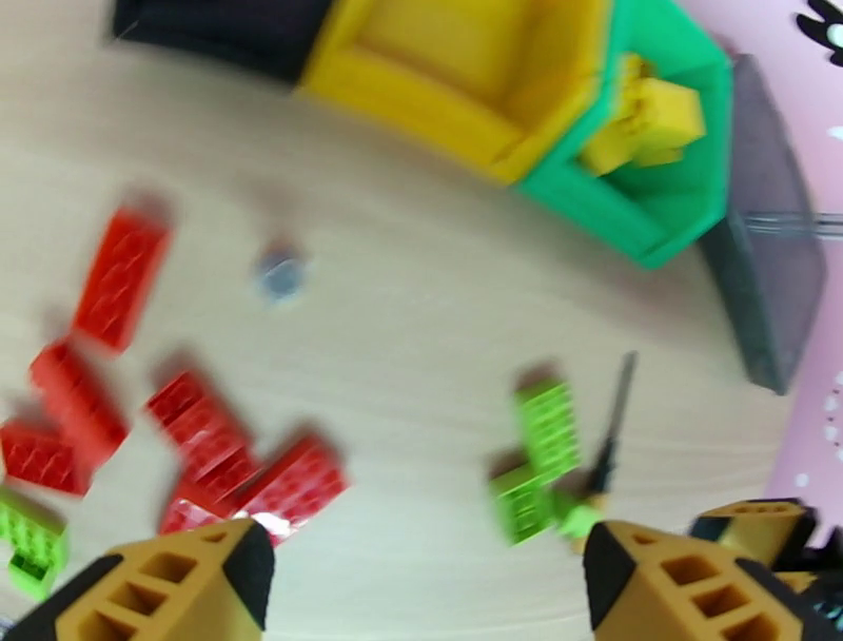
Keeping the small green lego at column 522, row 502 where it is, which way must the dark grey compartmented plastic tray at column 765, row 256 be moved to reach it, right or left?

Left

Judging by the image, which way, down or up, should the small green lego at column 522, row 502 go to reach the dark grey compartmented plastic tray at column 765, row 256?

Up

